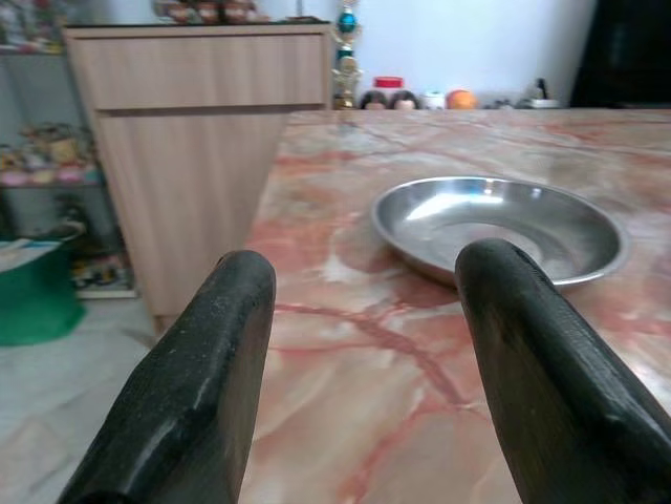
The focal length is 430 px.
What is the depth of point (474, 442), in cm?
19.4
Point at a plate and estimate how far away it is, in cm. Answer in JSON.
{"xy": [500, 225], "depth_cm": 38.7}
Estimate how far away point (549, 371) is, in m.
0.064
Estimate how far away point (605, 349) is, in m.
0.065
